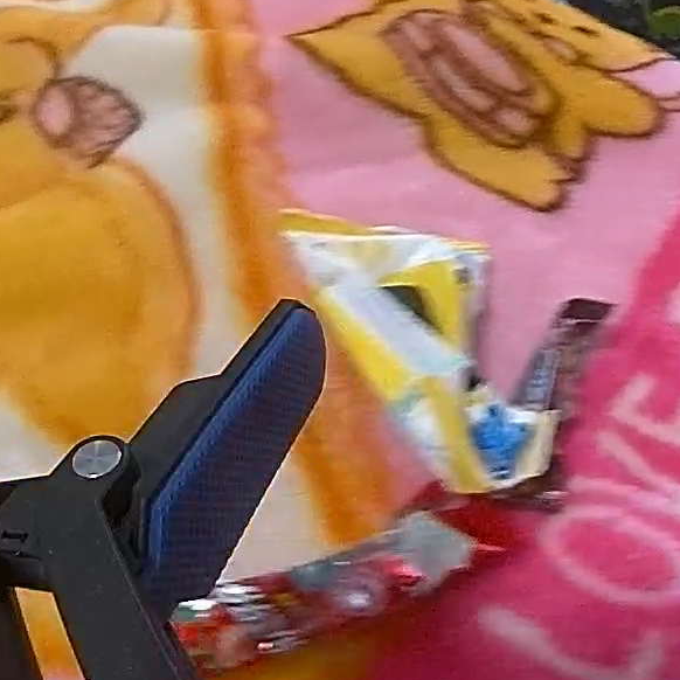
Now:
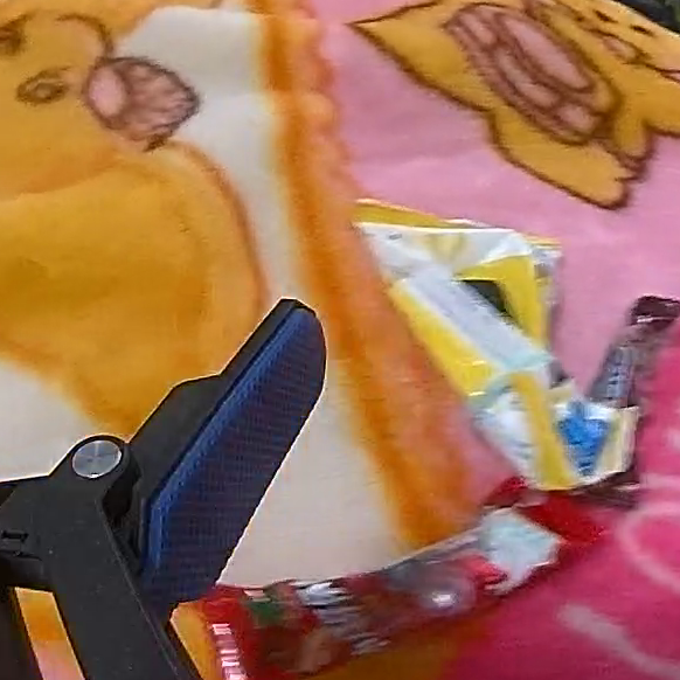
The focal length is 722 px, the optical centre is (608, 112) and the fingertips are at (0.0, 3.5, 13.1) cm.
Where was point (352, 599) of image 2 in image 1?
[265, 598]
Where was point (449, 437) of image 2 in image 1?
[373, 442]
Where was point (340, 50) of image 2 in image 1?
[278, 63]
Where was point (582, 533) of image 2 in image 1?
[502, 537]
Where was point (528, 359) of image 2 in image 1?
[444, 364]
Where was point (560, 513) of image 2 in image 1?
[478, 517]
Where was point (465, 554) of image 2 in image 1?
[378, 556]
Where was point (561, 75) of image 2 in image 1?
[499, 79]
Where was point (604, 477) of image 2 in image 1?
[521, 480]
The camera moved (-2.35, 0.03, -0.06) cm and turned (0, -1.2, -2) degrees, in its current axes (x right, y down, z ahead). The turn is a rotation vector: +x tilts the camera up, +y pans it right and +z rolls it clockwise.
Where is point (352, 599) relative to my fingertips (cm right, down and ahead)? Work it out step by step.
In image 1: (265, 598)
Lens distortion: too large to triangulate
Estimated depth ≈ 12.9 cm
Right of the camera ≈ -5.8 cm
Down from the camera ≈ 11.1 cm
From the fingertips = (right, down, depth) - fingertips = (-5.8, 11.1, 12.9) - (0.0, 3.5, 13.1) = (-5.8, 7.6, -0.2) cm
Would closing now pinch that exact spot? no
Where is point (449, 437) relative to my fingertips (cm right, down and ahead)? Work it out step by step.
In image 1: (373, 442)
Lens distortion: too large to triangulate
Estimated depth ≈ 20.1 cm
Right of the camera ≈ -4.9 cm
Down from the camera ≈ 9.9 cm
From the fingertips = (right, down, depth) - fingertips = (-4.9, 9.9, 20.1) - (0.0, 3.5, 13.1) = (-4.9, 6.4, 7.0) cm
Would closing now pinch that exact spot? no
